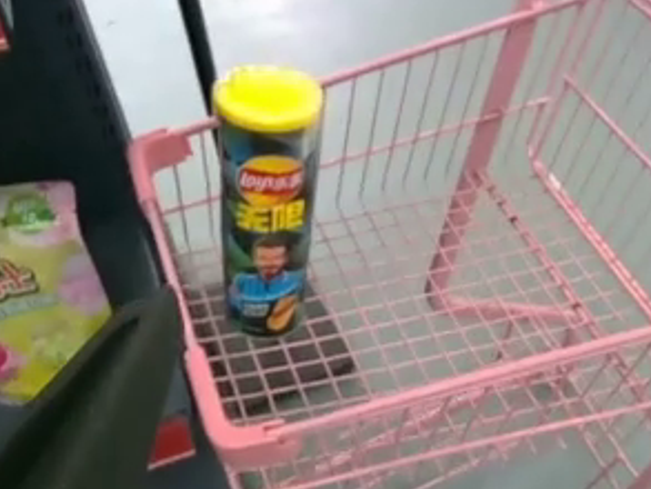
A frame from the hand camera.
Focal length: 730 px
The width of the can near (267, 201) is 5.8 cm.
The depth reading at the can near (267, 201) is 49.0 cm.
